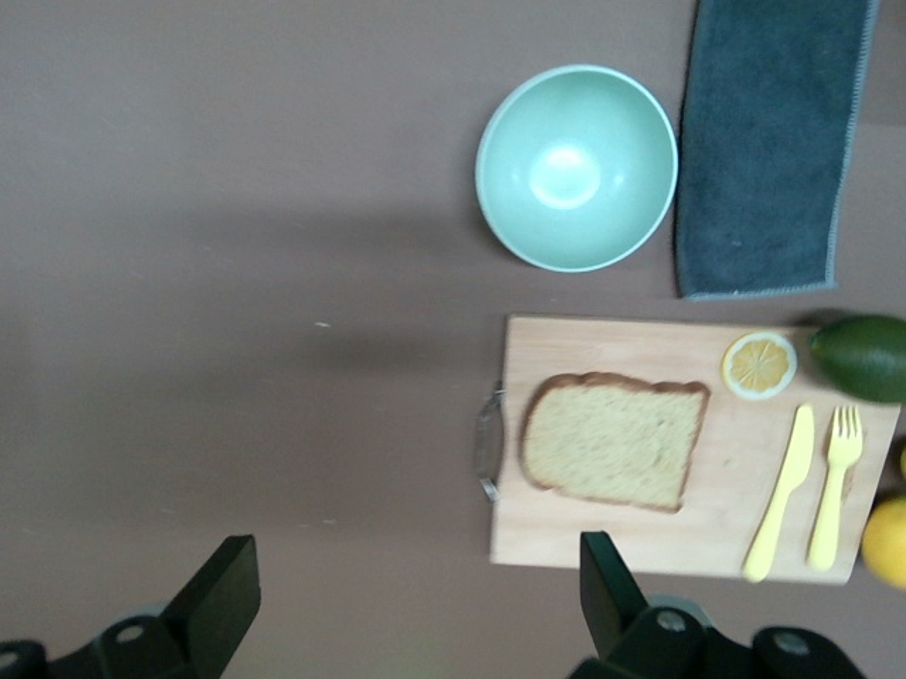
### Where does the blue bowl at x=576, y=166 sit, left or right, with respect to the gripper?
right

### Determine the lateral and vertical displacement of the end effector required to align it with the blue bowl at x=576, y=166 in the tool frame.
10.3 cm to the right; 16.1 cm up

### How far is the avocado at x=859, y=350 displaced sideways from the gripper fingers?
29.9 cm to the right

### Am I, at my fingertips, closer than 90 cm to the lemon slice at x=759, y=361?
yes

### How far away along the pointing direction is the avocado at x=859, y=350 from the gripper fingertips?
22.3 cm

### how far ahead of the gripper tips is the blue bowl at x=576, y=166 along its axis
26.2 cm

